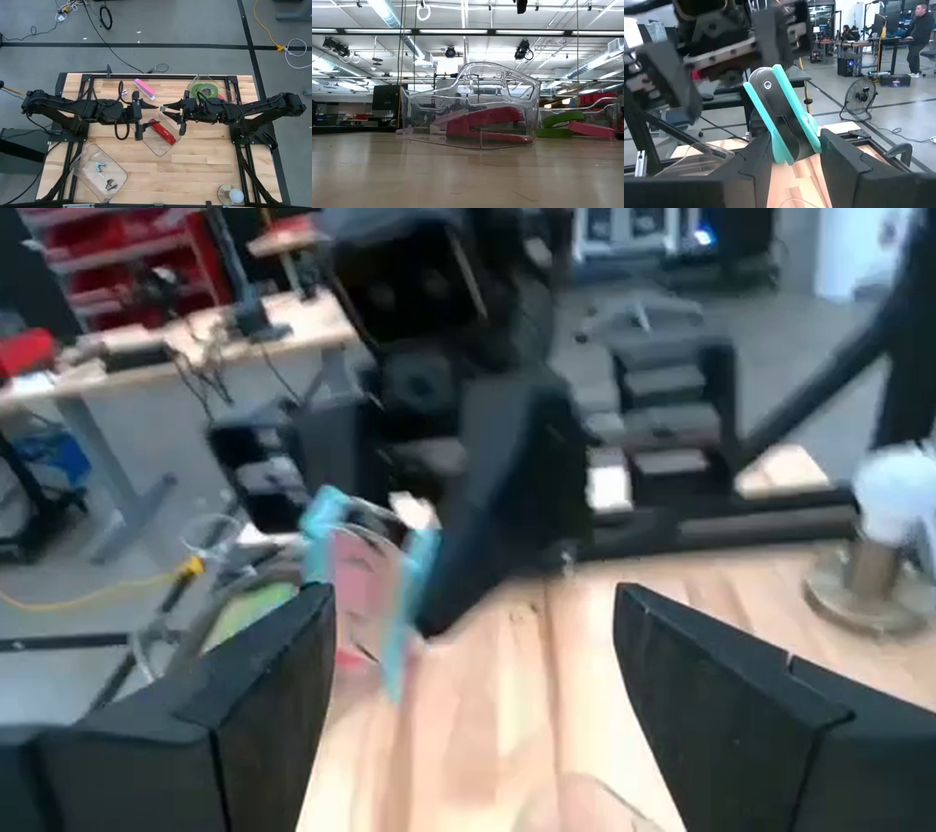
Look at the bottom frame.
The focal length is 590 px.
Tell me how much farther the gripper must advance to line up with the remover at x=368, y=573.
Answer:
8 millimeters
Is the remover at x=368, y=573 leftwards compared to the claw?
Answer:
yep
